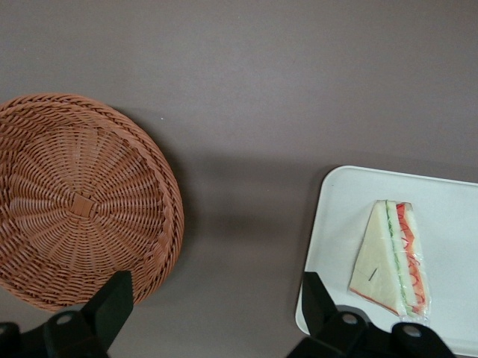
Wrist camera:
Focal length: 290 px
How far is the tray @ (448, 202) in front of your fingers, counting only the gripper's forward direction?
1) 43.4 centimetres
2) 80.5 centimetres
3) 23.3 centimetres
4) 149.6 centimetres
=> 3
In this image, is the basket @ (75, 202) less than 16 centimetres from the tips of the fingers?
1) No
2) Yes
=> 1
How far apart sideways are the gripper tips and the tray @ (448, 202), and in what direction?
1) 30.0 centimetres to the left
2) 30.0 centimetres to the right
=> 2
